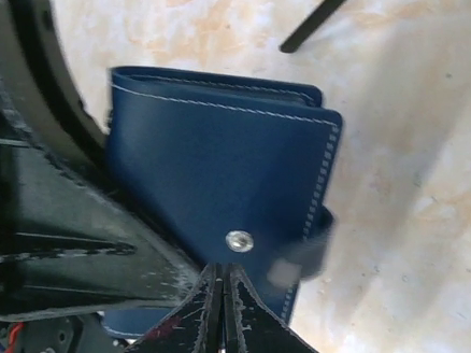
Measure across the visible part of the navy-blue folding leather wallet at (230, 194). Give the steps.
Physical span: about 6.8 cm
Opposite edges: (119, 182), (322, 205)
Apparent span = sqrt((322 - 119)^2 + (205 - 182)^2) = 204 px
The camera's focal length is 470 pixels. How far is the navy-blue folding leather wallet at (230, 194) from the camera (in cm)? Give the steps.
Distance from the camera = focal length * physical span / apparent span = 470 * 6.8 / 204 = 15.7 cm
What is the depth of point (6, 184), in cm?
14.7
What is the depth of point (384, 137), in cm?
22.8
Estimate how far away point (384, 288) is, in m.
0.22
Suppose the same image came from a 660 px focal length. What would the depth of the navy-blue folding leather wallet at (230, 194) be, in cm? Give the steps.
Distance from the camera = focal length * physical span / apparent span = 660 * 6.8 / 204 = 22.0 cm
